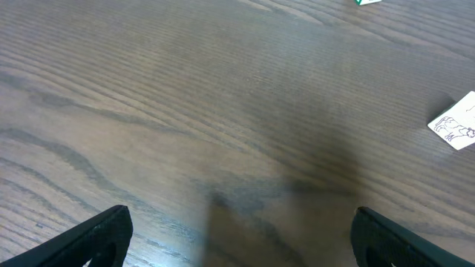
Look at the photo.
Operator: Relative to my gripper, is the block seen at column 453, row 125 on the left or the right?
Robot: right
Operator: How far is it, along the gripper's heading, from the fingertips to the block seen at column 453, row 125?
Robot: 10.7 cm
